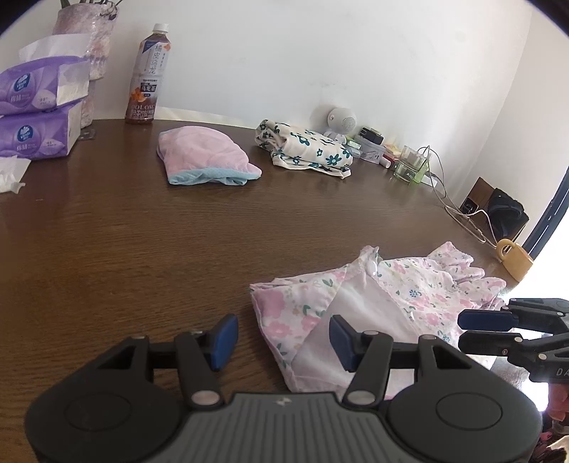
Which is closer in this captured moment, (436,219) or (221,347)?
(221,347)

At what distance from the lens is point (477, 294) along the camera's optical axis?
27.7 cm

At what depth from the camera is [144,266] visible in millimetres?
181

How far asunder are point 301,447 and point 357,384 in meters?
0.028

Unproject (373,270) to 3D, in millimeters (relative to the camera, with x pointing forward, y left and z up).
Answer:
(217, -77, -11)

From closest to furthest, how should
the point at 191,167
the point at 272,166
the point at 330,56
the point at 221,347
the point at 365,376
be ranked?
the point at 365,376 < the point at 221,347 < the point at 191,167 < the point at 272,166 < the point at 330,56

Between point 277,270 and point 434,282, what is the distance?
0.197 m

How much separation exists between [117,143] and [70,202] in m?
0.181

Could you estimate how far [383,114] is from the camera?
2.549ft

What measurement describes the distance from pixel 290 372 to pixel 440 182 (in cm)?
115.0

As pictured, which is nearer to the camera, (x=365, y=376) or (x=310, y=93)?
(x=365, y=376)

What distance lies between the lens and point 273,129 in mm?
446

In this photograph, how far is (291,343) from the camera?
16.1 centimetres

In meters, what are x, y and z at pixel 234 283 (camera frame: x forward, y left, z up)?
(0.202, 0.039, -0.020)

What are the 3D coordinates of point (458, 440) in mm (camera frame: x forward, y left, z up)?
(37, -37, -39)

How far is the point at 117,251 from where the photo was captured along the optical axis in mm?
181

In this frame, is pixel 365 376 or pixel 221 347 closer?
pixel 365 376

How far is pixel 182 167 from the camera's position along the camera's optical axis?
0.924ft

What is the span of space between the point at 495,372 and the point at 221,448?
33.5 centimetres

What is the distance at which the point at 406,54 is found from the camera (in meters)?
0.617

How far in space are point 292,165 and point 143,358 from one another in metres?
0.434

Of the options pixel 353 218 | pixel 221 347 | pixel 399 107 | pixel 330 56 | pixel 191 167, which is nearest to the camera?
pixel 221 347

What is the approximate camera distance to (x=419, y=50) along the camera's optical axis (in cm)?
61.6
